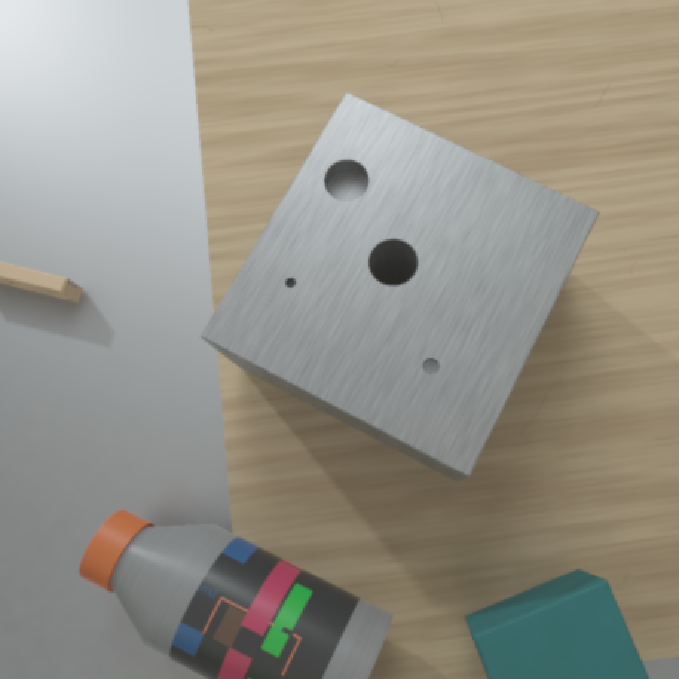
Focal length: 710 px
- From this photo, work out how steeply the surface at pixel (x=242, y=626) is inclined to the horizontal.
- 5°
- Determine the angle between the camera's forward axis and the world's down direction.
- 14°
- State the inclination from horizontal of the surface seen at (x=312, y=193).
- 0°
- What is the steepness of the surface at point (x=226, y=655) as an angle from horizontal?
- 23°
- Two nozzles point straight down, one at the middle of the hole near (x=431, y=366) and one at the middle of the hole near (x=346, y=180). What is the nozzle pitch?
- 3 inches
